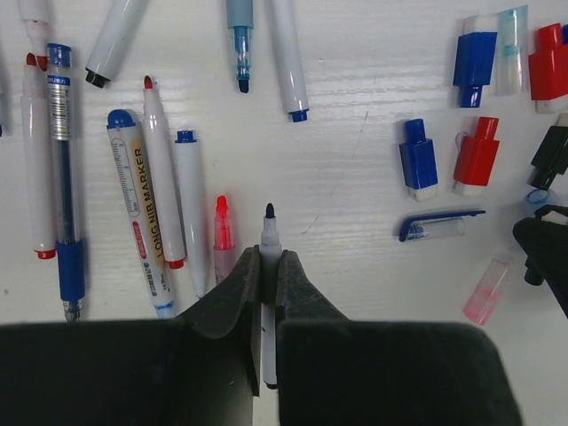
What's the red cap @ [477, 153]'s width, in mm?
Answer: Around 16 mm, I'd say.
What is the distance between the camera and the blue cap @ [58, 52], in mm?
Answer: That's 135 mm.
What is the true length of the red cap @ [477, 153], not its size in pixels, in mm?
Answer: It's 33 mm long.
